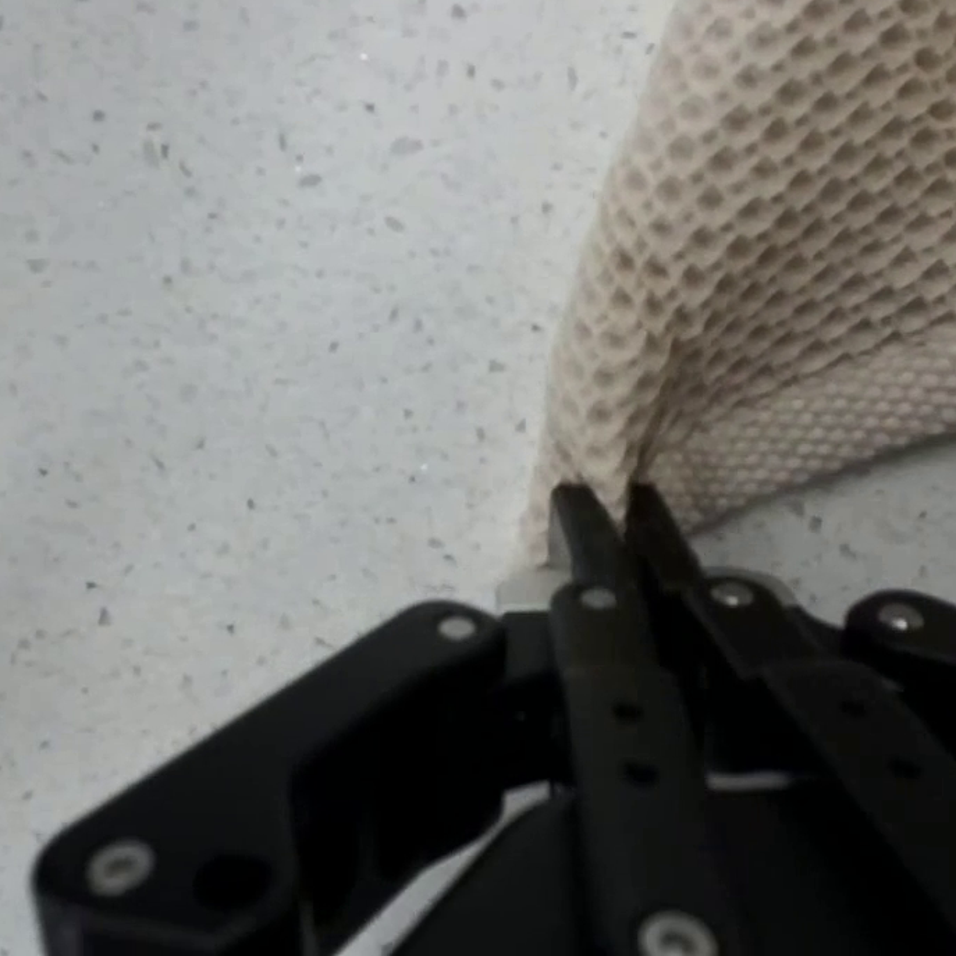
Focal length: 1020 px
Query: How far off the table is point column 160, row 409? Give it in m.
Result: 0.000
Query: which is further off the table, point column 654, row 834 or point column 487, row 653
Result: point column 654, row 834
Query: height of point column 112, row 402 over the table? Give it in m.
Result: 0.000
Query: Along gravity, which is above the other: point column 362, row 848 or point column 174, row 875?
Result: point column 174, row 875
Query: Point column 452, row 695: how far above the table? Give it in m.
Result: 0.075
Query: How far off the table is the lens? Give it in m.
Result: 0.178
